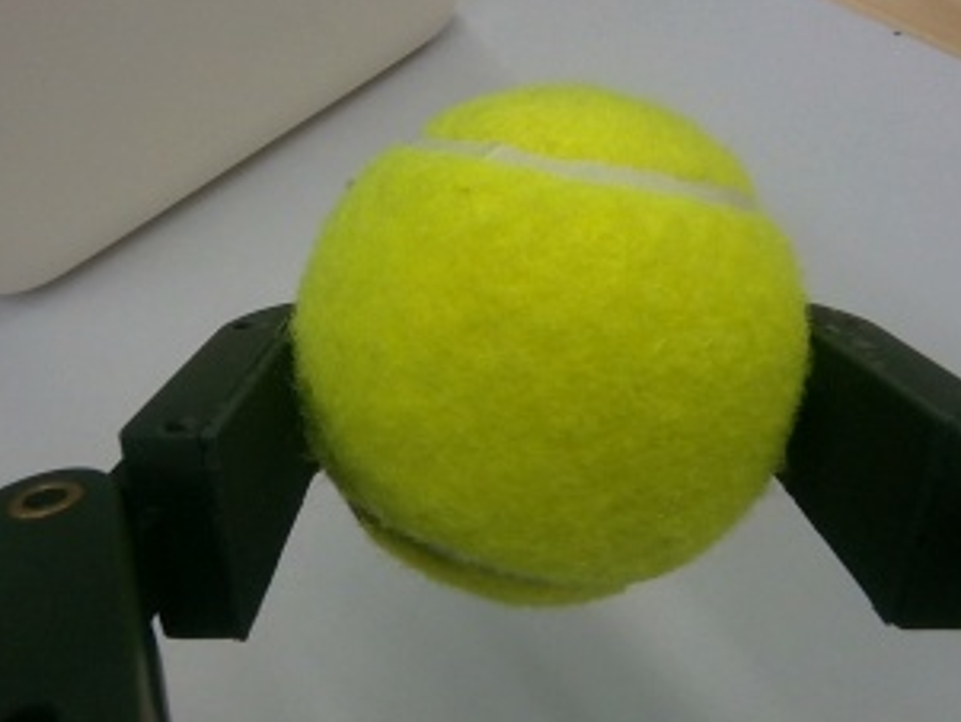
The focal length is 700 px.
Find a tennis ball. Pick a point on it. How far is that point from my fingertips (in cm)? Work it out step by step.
Where the fingertips would meet: at (545, 404), depth ≈ 11.2 cm
Tennis ball: at (550, 311), depth ≈ 7.1 cm
Forward = object depth − fingertip depth = 7.1 − 11.2 = -4.1 cm
Right of the fingertips ≈ -0.3 cm
Down from the fingertips ≈ -1.2 cm
Distance = √(forward² + right² + down²) = √((-4.1)² + (-0.3)² + (-1.2)²) = 4.3 cm
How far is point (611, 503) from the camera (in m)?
0.08
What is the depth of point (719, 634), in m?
0.18
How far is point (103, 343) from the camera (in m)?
0.24
